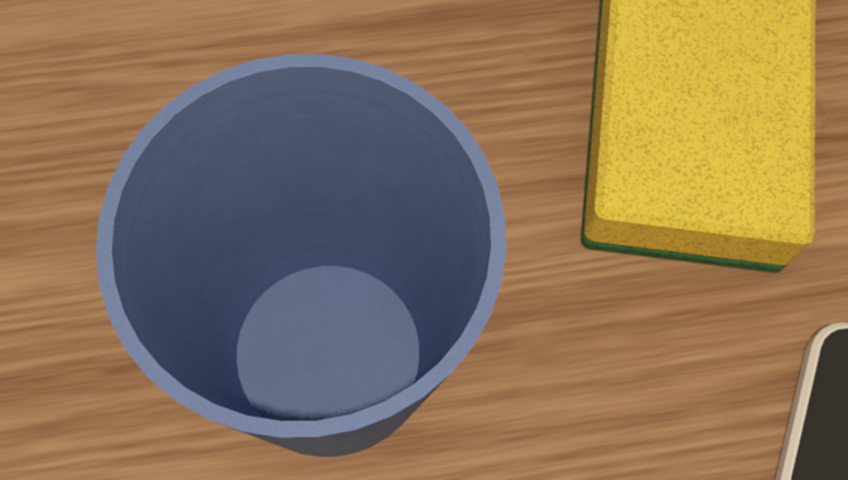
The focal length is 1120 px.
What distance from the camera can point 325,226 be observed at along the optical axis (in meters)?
0.294

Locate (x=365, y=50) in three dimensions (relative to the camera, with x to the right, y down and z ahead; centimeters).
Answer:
(-1.8, -5.8, 34.4)

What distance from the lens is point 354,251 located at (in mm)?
306

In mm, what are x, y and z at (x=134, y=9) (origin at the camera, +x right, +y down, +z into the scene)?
(-90, -72, 347)

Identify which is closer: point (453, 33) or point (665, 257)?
point (665, 257)

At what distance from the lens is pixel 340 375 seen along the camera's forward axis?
30.5cm

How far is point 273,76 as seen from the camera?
0.234 metres

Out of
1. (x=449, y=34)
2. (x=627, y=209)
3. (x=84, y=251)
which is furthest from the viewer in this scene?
(x=449, y=34)

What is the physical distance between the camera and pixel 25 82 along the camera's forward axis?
337 mm

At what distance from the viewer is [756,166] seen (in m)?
0.304

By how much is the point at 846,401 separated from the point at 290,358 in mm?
151

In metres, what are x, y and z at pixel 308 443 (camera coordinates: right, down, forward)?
(-0.024, 0.042, 0.229)

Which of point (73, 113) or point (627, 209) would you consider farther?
point (73, 113)

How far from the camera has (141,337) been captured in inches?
8.45

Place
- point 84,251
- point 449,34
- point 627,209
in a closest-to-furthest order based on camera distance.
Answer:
point 627,209 → point 84,251 → point 449,34

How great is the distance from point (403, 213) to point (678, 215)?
3.05 inches

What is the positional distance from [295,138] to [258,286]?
0.212 ft

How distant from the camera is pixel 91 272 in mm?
317

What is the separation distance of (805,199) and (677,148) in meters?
0.037

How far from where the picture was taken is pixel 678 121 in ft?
1.011

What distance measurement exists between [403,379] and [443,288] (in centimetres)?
4.5

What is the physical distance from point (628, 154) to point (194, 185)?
12.1cm

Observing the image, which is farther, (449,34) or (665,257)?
(449,34)
